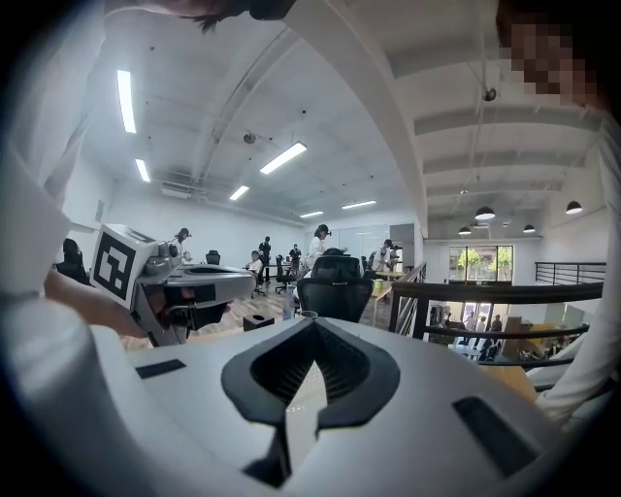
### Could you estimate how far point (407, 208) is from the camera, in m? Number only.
4.30

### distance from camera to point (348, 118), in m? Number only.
2.15

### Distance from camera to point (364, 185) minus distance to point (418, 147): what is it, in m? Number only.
2.09

